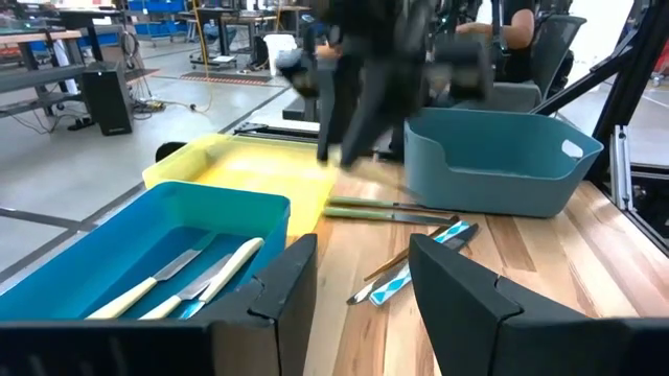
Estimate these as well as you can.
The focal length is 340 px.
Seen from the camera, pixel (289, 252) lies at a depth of 3.5in.
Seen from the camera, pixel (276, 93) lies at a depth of 178.3in.
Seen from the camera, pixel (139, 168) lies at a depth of 98.2in.
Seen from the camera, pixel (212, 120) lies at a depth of 137.1in.
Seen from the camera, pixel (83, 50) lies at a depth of 140.3in.
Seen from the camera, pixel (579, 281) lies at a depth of 16.1in.
